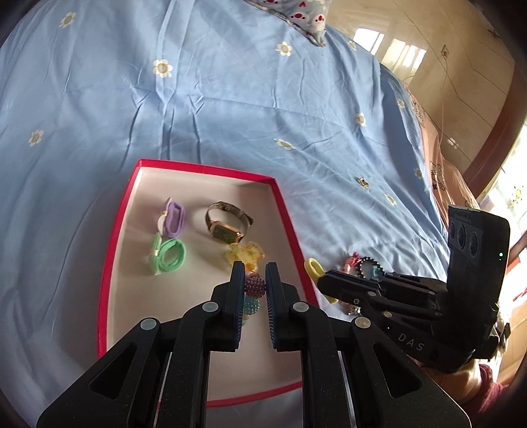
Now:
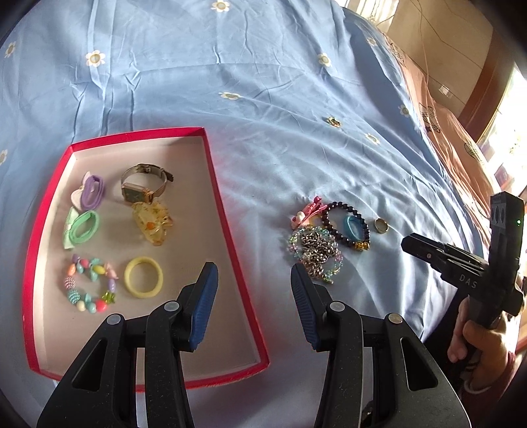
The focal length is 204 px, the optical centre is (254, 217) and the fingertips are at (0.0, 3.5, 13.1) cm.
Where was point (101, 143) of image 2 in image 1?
[174, 167]
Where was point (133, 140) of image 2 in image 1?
[209, 173]
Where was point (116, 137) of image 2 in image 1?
[192, 166]
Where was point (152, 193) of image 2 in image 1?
[242, 235]
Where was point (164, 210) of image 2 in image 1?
[259, 254]
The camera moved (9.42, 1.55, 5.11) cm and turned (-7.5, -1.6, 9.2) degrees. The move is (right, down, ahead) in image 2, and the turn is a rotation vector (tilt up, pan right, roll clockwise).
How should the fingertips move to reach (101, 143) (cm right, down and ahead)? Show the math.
Same point in image 1: (174, 167)
Lens distortion: too large to triangulate
Depth ≈ 20.6 cm
Right of the camera ≈ -21.0 cm
Down from the camera ≈ -10.0 cm
Offset = (right, down, depth) − fingertips = (-21.0, -10.0, 20.6) − (0.0, 3.5, 13.1) = (-21.0, -13.5, 7.5) cm
Between the fingers? no
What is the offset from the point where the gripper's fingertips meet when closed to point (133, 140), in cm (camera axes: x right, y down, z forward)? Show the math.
Same point in image 1: (209, 173)
Lens distortion: too large to triangulate
Depth ≈ 22.6 cm
Right of the camera ≈ -16.5 cm
Down from the camera ≈ -10.4 cm
Offset = (right, down, depth) − fingertips = (-16.5, -10.4, 22.6) − (0.0, 3.5, 13.1) = (-16.5, -13.9, 9.5) cm
Between the fingers? no
